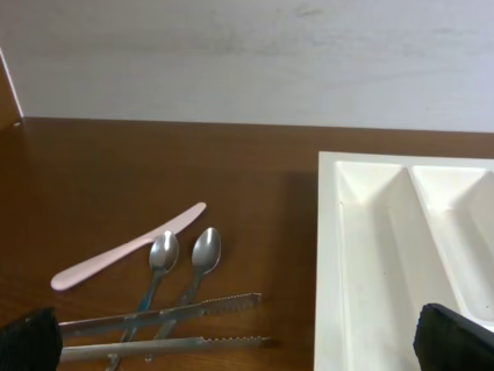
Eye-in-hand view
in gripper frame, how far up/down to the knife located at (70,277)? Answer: Shift 14.9 centimetres down.
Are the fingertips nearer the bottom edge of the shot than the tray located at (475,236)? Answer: Yes.
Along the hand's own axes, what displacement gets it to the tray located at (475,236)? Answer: It's 23.6 centimetres to the right, 13.2 centimetres down and 24.8 centimetres forward.
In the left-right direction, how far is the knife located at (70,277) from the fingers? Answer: Close to 15.6 centimetres to the left.
